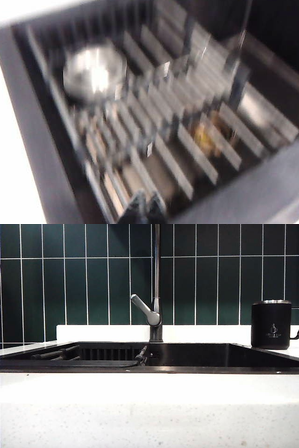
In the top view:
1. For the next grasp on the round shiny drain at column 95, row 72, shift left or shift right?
left
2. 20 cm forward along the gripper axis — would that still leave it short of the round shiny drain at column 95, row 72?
yes
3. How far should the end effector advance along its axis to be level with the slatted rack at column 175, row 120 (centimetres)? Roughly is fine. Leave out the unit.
22
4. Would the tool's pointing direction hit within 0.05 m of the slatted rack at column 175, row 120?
no
